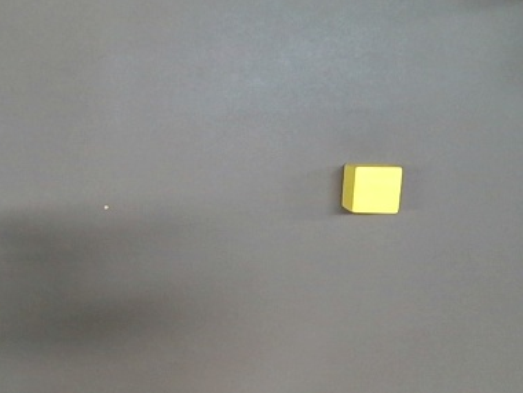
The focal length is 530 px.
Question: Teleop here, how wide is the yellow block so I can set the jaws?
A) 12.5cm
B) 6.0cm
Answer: B

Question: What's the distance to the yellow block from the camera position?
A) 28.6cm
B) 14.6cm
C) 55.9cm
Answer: C

